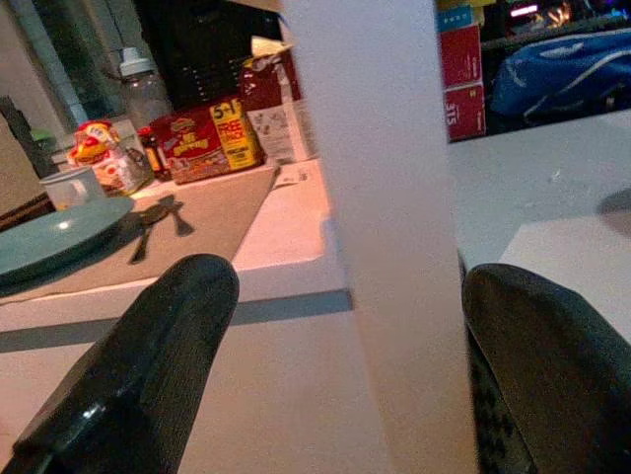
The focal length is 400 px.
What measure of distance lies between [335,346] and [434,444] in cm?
16.5

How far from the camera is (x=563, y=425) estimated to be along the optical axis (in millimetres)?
66

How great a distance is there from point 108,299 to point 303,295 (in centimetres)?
18.8

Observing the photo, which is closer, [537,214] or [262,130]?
[537,214]

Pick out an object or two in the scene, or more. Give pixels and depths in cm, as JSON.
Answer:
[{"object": "jar", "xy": [148, 97], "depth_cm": 79.0}]

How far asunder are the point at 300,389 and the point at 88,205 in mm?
453

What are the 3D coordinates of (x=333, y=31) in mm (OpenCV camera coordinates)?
(10, -131, 252)

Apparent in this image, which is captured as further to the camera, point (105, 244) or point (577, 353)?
point (105, 244)

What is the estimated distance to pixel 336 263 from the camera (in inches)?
13.06

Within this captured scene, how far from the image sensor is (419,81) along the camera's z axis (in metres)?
0.26

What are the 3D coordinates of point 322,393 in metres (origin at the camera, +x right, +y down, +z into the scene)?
(0.006, 0.163, 0.416)

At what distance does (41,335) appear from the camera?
426mm

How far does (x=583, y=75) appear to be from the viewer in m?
0.80

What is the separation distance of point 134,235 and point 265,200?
172 mm

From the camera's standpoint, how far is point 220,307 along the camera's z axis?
9.2cm

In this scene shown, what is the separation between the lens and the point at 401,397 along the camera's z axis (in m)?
0.40

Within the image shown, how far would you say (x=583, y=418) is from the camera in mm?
61

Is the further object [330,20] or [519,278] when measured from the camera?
[330,20]
